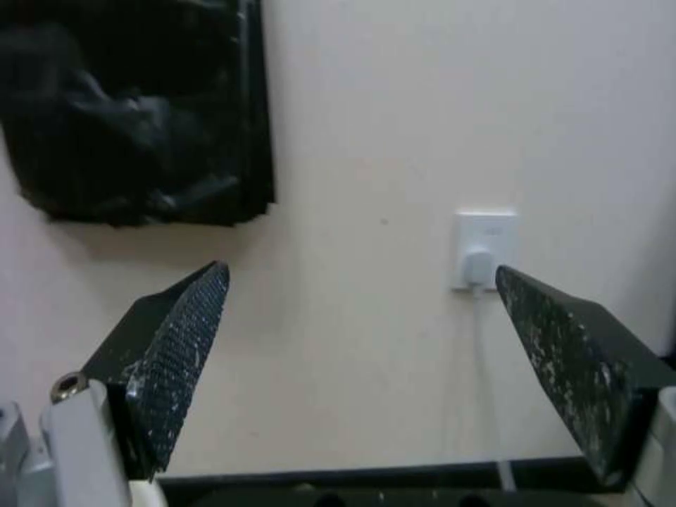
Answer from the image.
[request] Compared with the spot at (410, 158), is the spot at (502, 420) closer to the camera? Reply YES or NO.
[reply] NO
[request] I want to know how far the spot at (445, 152) is from the camera. I need it in mm. Tell me briefly.
[reply] About 453 mm.
[request] How far into the scene is the spot at (447, 337), counting from the camera, in mm? Tell me briefly.
[reply] Maybe 532 mm.
[request] Say whether the spot at (263, 280) is located less than 1000 mm from the camera that shot this. Reply YES or NO.
[reply] YES
[request] Estimate how far from the lens the spot at (257, 305) is. I need it in mm. Tell me briefly.
[reply] Depth: 518 mm.
